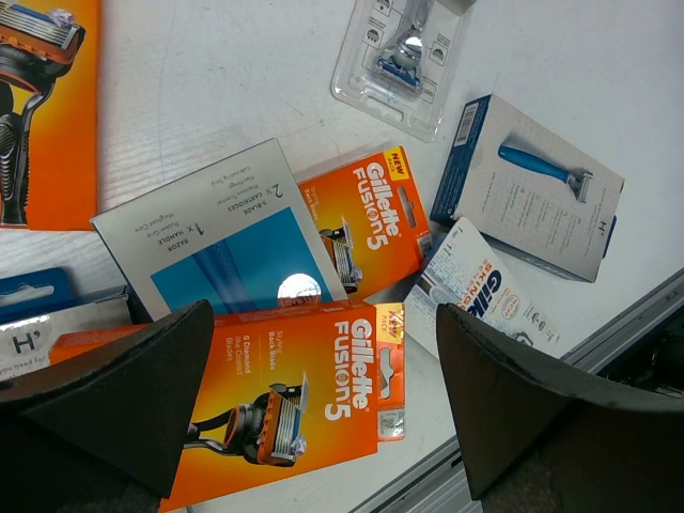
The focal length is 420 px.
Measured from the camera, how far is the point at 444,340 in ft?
0.461

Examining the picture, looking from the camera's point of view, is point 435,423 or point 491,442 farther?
point 435,423

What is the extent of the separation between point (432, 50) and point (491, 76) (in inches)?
2.69

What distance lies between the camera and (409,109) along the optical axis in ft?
1.159

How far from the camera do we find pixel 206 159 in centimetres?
29.4

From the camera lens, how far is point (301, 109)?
31.8 centimetres

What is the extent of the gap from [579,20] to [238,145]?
0.377 m

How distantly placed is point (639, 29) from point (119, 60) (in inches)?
20.74

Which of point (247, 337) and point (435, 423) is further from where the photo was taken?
point (435, 423)

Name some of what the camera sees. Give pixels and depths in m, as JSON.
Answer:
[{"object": "small orange box", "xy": [369, 214], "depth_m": 0.322}]

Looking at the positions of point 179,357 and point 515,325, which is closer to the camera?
point 179,357

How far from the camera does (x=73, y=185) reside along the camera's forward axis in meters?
0.243

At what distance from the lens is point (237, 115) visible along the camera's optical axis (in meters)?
0.300

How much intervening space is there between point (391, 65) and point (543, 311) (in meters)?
0.277

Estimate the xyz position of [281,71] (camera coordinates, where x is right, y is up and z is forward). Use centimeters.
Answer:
(-4.3, 14.1, 30.9)

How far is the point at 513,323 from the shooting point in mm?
395

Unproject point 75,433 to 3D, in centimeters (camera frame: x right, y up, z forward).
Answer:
(-4.6, -3.0, 7.2)

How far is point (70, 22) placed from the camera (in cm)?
23.6
